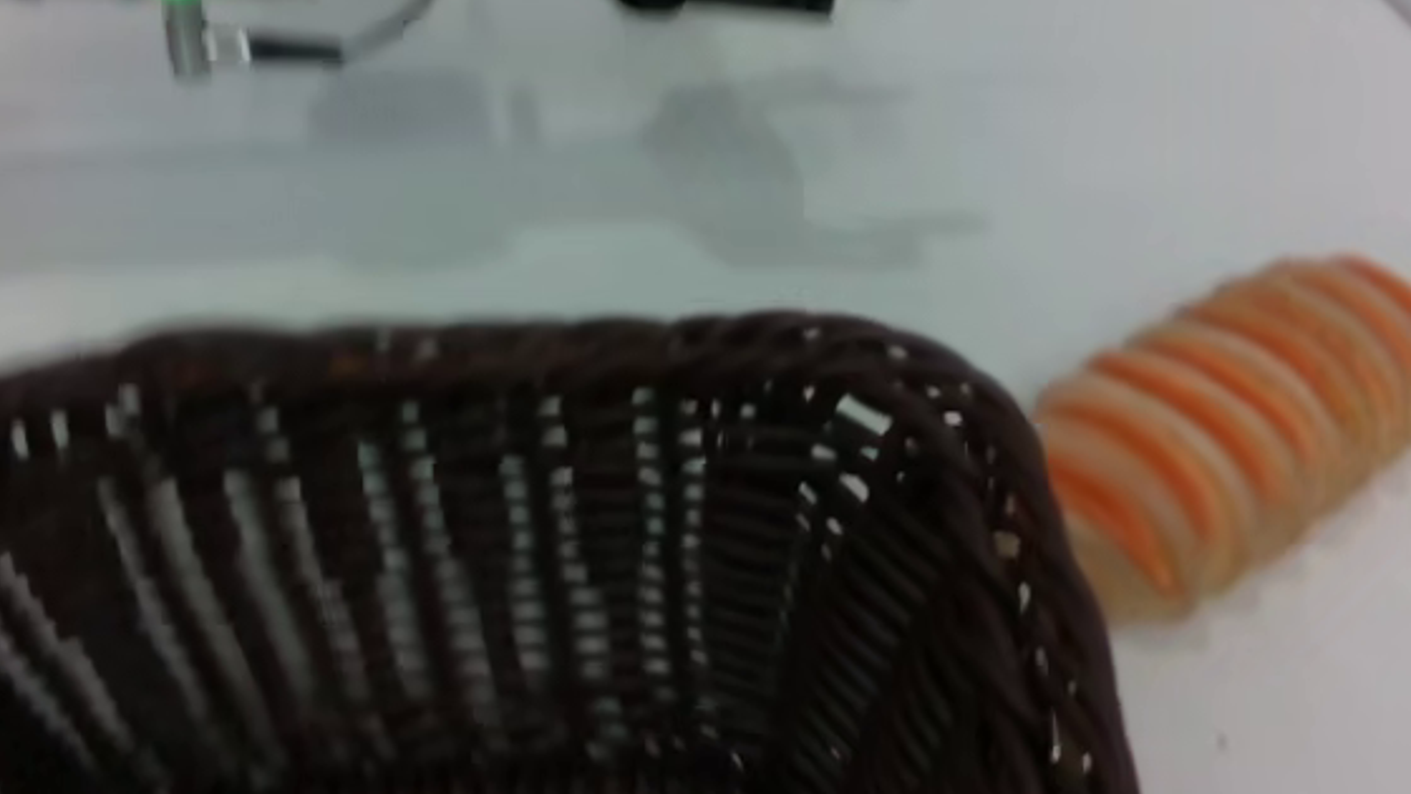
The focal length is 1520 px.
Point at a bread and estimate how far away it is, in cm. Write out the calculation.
Position in the image: (1238, 417)
Endpoints: (1189, 303), (1312, 525)
Size in pixels = sqrt((1312 - 1189)**2 + (525 - 303)**2) = 254 px
Real size ~ 6.4 cm
Depth = focal length * real size / size in pixels = 1520 * 6.4 / 254 = 38.3 cm
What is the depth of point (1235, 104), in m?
0.557
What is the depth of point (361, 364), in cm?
28.8
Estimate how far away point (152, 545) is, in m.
0.305
